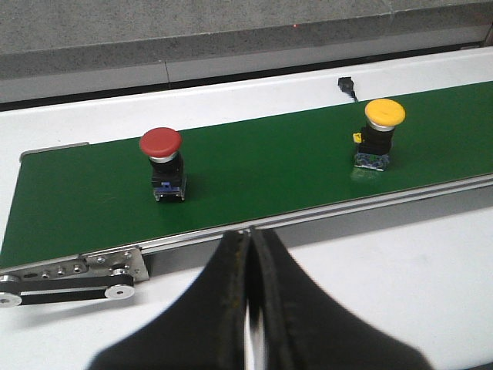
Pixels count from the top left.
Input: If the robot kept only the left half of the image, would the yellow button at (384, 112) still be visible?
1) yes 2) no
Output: 2
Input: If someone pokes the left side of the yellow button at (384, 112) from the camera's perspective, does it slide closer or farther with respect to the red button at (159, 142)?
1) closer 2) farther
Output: 2
